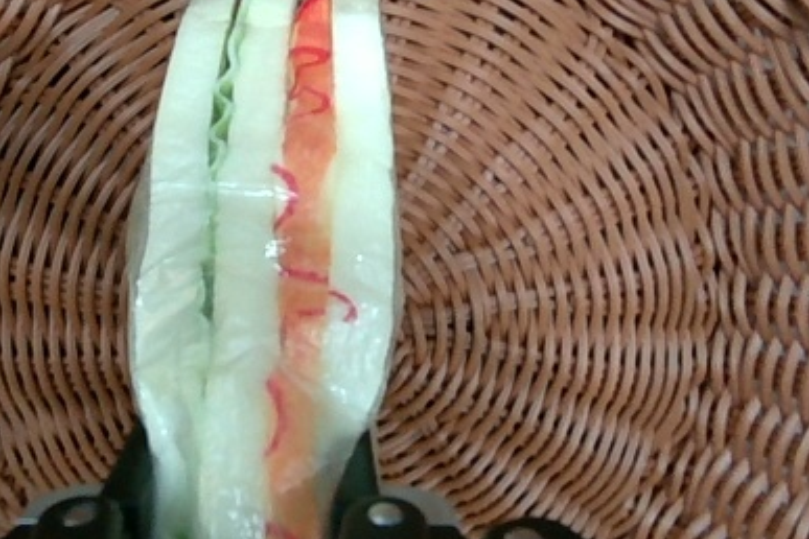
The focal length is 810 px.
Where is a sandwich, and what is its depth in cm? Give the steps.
Pixel: (270, 222)
Edge pixels: (130, 330), (394, 328)
Apparent size = √((394 − 130)² + (330 − 328)²) = 264 px
Actual size ≈ 4.6 cm
Depth = focal length × actual size / apparent size = 810 × 4.6 / 264 = 14.1 cm
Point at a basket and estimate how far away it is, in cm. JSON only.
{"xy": [646, 99], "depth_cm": 22.1}
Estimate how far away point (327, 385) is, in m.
0.137
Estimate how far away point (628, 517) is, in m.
0.239
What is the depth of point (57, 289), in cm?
23.0
